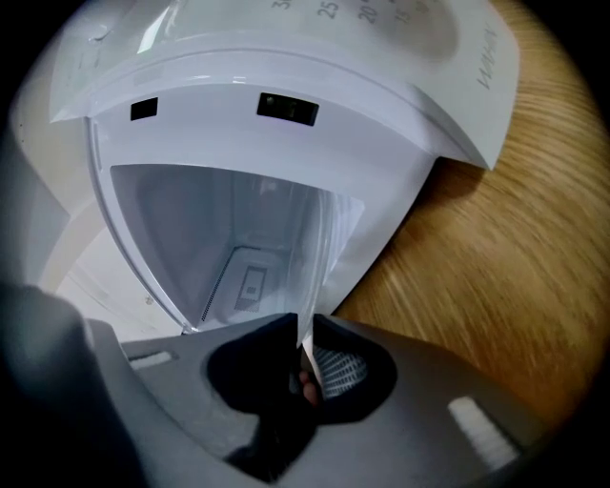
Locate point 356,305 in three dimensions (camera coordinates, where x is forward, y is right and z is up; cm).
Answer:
(14.3, 5.6, -6.8)

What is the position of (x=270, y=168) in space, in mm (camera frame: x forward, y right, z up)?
(61, -16, 34)

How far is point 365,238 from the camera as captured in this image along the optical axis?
0.090m

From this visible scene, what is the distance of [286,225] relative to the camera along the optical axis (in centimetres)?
39.0

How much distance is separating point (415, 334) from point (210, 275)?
0.349 metres

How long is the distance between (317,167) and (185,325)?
323 mm

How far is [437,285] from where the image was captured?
0.216 feet

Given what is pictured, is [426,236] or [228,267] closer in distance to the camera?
[426,236]

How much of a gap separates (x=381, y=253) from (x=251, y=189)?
12.11 inches

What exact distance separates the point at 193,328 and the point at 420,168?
0.364 m

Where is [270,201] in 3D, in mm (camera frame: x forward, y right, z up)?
(342, -86, 101)

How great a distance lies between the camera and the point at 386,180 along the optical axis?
2.59 inches

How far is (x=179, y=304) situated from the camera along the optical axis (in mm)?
163

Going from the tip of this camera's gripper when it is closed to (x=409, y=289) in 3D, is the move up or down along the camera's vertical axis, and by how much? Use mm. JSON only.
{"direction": "up", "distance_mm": 20}

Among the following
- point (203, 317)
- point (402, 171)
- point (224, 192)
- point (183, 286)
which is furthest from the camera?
point (224, 192)

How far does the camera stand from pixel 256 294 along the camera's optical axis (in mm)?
333

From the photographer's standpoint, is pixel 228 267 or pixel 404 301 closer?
pixel 404 301

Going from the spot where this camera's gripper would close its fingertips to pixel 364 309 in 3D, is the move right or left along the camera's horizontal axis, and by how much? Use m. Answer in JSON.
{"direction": "right", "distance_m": 0.066}

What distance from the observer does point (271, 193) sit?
0.330m

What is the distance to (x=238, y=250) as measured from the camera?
402 millimetres

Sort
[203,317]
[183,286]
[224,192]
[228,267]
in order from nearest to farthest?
[183,286], [203,317], [224,192], [228,267]

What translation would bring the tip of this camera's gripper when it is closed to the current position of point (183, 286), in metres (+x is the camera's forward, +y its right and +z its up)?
(0.070, -0.179, -0.014)

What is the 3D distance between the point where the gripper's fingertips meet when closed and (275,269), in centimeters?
31.0

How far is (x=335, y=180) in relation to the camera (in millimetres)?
66

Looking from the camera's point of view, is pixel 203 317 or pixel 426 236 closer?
pixel 426 236

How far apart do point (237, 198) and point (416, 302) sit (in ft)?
1.228

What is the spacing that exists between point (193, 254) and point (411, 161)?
0.296 meters
